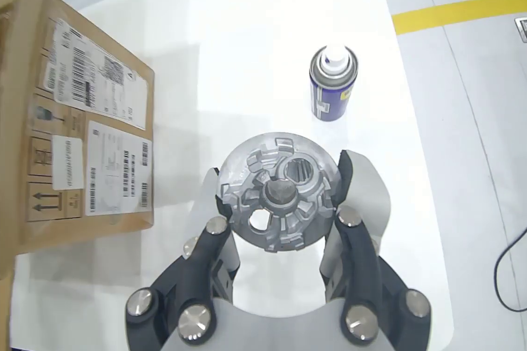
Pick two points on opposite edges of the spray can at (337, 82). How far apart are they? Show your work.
True size: about 4.1 cm
Edges: (310, 82), (354, 82)
Size in the image = 354 - 310 = 44 px
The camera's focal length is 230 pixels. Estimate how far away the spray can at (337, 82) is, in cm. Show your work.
Distance = focal length * true size / size in the image = 230 * 4.1 / 44 = 21.4 cm
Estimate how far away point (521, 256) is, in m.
0.74
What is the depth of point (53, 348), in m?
0.31
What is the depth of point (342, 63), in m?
0.19
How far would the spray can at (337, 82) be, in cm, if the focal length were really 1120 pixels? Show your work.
Distance = focal length * true size / size in the image = 1120 * 4.1 / 44 = 104.4 cm
